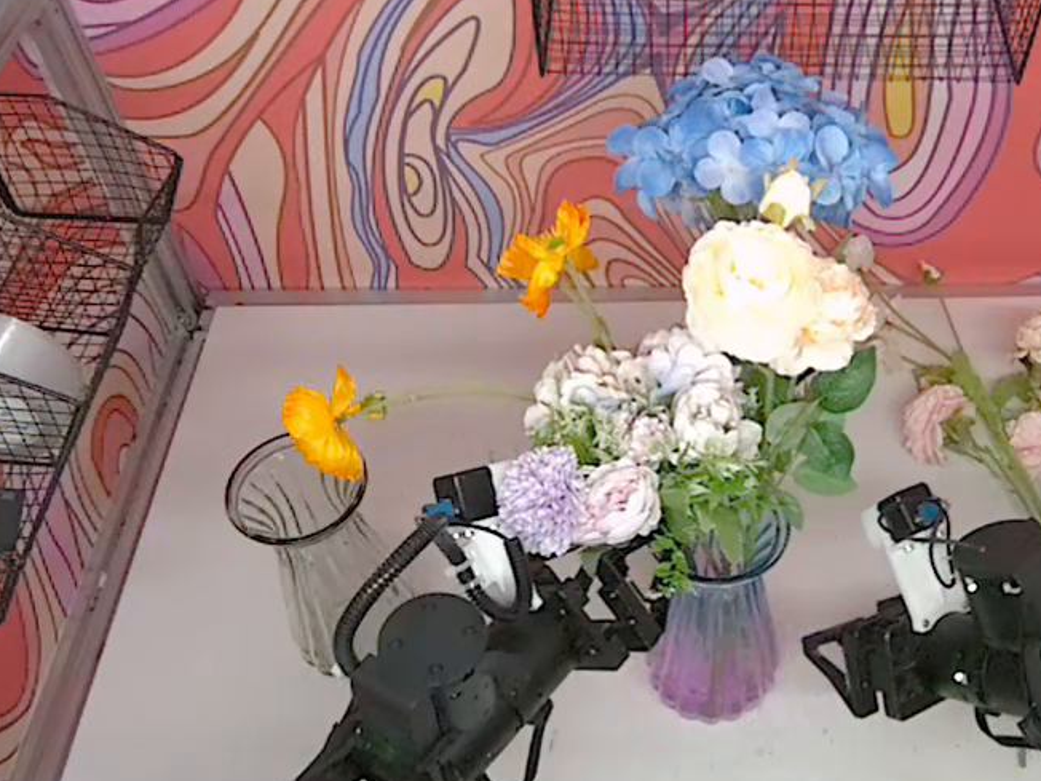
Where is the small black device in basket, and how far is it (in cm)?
(2, 507), 74.6 cm
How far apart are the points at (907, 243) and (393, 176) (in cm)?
53.6
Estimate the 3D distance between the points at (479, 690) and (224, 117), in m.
0.736
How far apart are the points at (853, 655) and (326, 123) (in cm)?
71.9
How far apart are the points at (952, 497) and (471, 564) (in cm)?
53.3
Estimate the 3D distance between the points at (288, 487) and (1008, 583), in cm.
50.8
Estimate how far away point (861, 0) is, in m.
1.051
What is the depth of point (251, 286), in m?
1.269
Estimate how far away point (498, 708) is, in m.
0.668
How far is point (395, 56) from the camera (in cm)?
106.9
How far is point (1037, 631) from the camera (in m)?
0.681
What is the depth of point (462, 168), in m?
1.164
